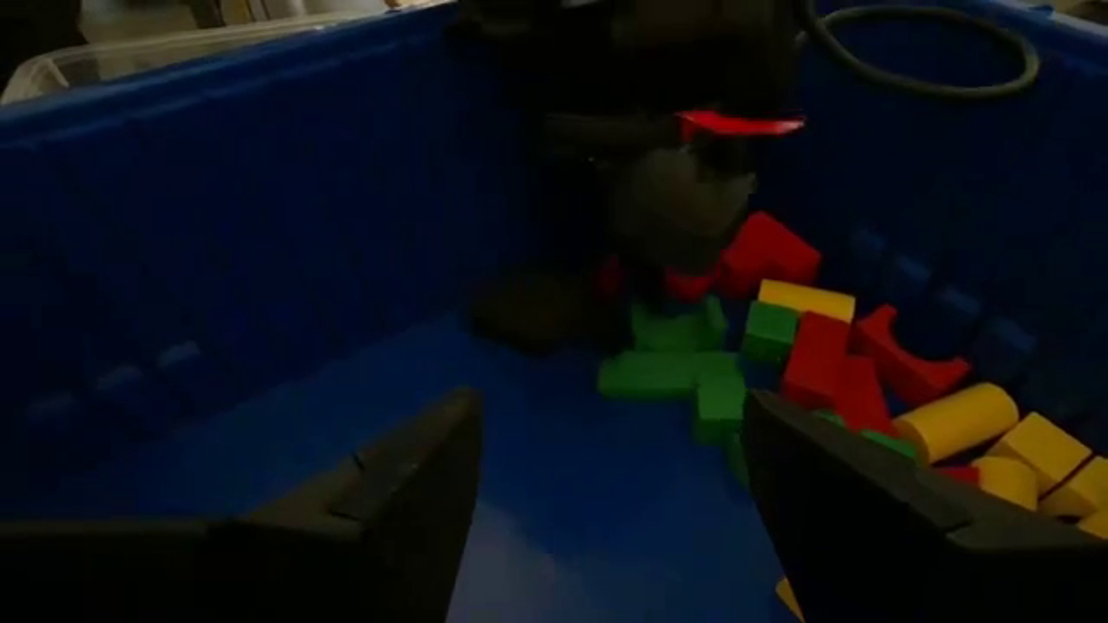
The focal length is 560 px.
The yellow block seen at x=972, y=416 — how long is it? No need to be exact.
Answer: 6 cm
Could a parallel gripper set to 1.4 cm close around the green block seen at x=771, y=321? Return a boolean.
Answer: false
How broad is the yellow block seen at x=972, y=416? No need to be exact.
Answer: 3 cm
